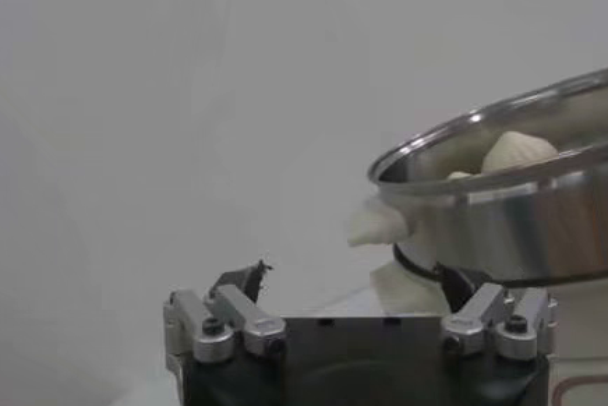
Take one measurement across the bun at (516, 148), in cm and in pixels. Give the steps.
Actual size: about 5.6 cm
Endpoints: (485, 155), (546, 142)
Size in the image = sqrt((546 - 485)^2 + (155 - 142)^2) = 62 px
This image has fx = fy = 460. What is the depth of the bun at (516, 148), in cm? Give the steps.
Distance = focal length * actual size / size in the image = 460 * 5.6 / 62 = 41.5 cm
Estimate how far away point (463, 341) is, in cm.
15.6
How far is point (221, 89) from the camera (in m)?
0.634
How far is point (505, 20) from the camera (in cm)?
71.3
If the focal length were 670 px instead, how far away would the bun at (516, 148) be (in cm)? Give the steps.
Distance = focal length * actual size / size in the image = 670 * 5.6 / 62 = 60.5 cm
